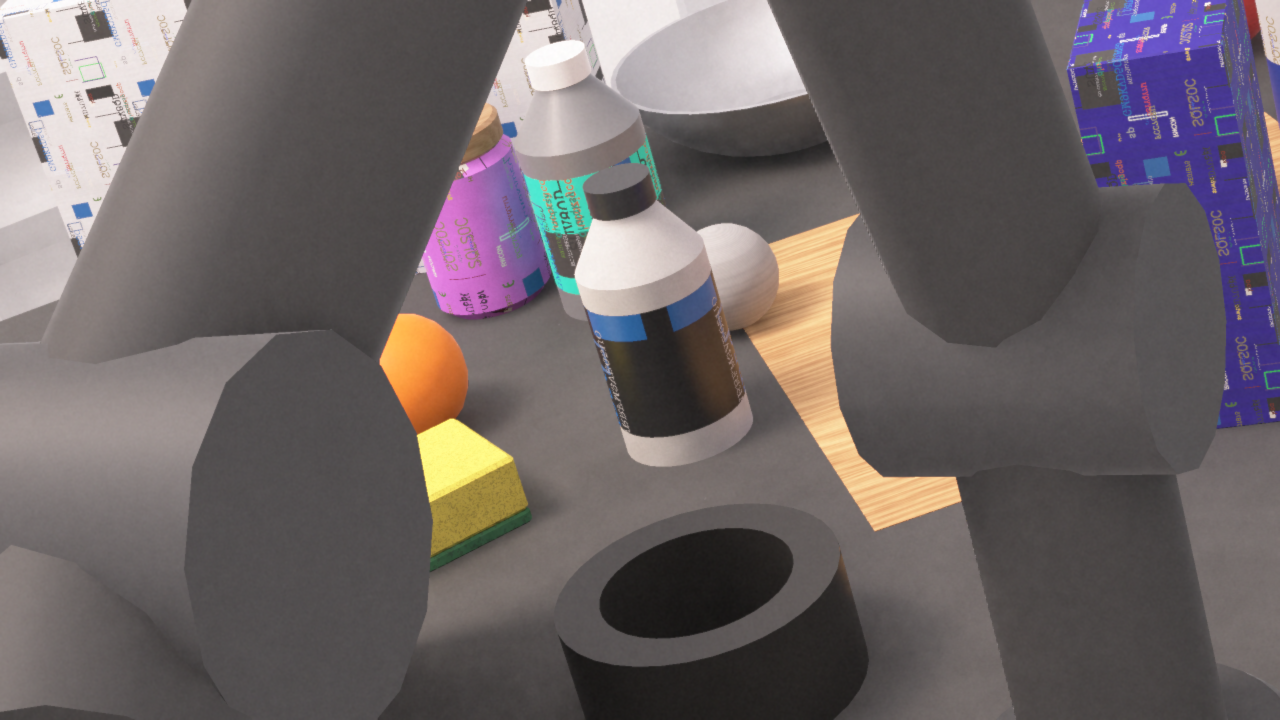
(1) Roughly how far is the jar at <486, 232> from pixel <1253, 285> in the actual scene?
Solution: About 0.44 m
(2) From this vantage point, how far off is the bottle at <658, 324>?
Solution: About 1.28 m
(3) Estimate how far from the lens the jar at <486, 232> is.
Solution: About 1.48 m
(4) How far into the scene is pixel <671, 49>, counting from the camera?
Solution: About 1.68 m
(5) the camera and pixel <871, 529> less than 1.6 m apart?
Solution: Yes
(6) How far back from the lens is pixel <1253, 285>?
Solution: About 1.17 m
